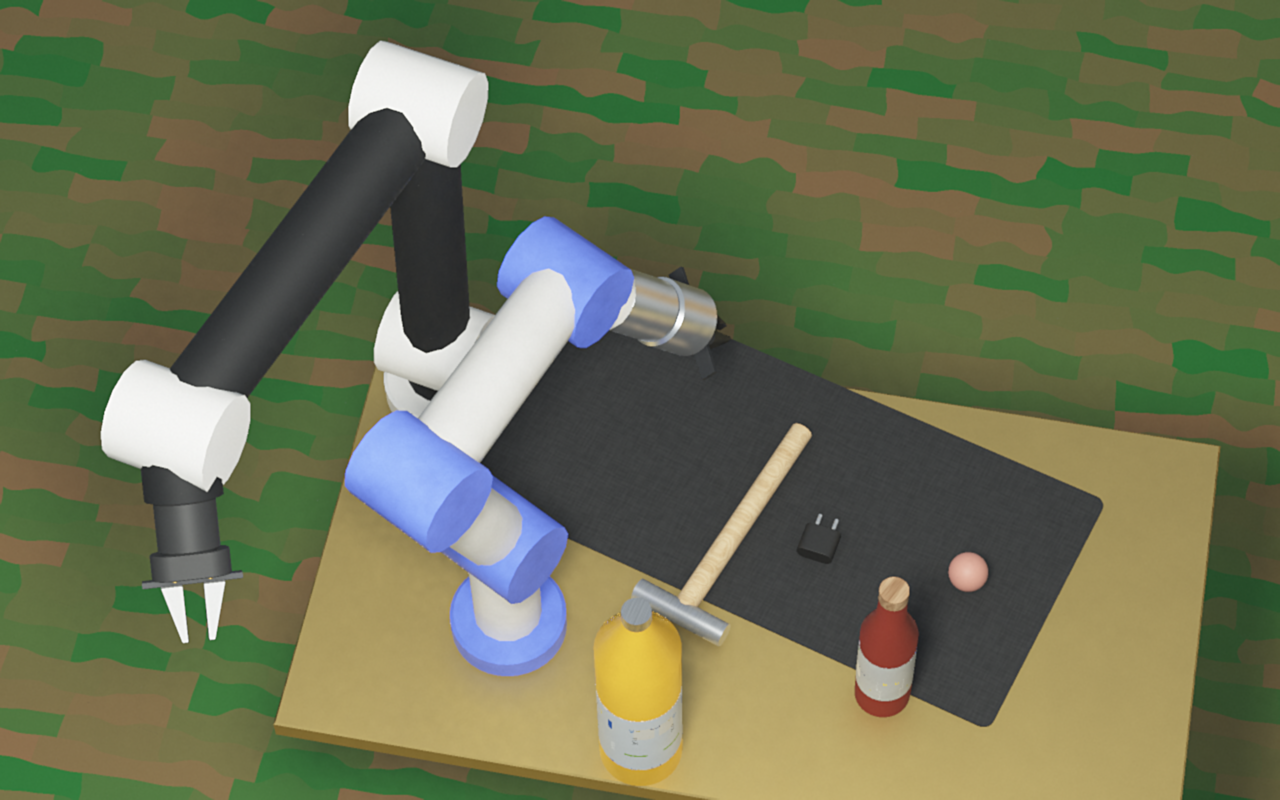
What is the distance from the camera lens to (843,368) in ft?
14.478

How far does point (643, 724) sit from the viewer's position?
3.090m

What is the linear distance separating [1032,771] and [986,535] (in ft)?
0.940

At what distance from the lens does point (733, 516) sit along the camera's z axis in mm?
3359

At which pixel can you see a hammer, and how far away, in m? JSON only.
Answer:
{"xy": [724, 548], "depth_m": 3.336}

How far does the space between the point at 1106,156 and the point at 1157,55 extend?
214mm

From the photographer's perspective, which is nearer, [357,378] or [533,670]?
[533,670]

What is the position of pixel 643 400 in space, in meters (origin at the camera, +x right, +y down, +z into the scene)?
(0.004, 0.001, 3.467)

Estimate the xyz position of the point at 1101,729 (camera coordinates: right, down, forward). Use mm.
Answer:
(491, 351, 3243)

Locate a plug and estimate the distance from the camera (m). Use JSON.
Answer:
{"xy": [819, 542], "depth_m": 3.342}

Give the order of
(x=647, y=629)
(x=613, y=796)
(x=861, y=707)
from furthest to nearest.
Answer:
(x=613, y=796), (x=861, y=707), (x=647, y=629)

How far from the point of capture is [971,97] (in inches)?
183.79

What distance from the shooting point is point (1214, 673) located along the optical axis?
13.600 feet

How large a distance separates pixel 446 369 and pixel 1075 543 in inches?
28.31

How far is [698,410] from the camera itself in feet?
11.347

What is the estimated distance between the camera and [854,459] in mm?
3422

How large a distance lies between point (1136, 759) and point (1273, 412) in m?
1.254

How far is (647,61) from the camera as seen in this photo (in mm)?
4714

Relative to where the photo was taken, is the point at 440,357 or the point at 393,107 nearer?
the point at 393,107
